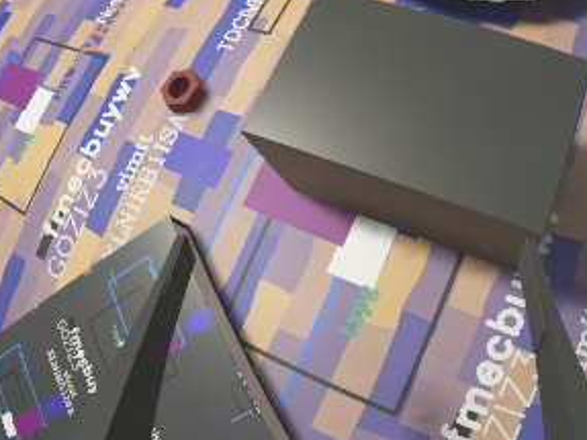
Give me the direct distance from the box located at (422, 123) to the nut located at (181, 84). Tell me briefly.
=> About 197mm.
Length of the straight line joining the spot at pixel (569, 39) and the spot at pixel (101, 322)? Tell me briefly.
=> Roughly 331mm in a straight line.
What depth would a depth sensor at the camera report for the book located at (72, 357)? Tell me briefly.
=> Roughly 282mm from the viewpoint.
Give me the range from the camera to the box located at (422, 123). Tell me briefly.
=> Estimated at 198mm.
